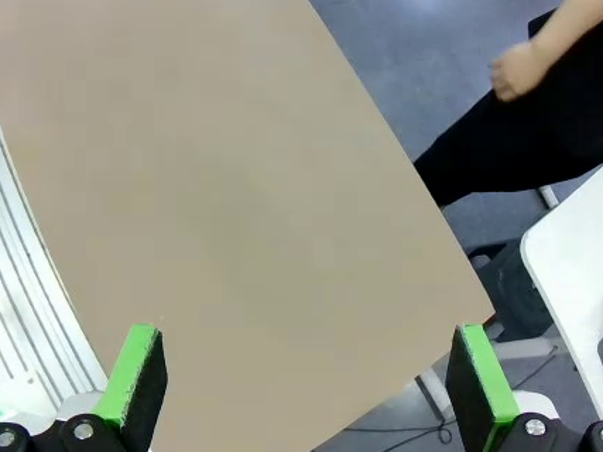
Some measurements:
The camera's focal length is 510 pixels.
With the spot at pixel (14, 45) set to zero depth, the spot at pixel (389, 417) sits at 998mm.
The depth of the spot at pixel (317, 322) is 756mm.
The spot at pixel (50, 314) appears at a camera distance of 768mm.
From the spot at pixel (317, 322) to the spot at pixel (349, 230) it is 157mm.
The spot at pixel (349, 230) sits 812mm from the camera.
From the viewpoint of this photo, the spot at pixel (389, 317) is 794mm away.
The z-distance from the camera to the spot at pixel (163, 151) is 751mm.
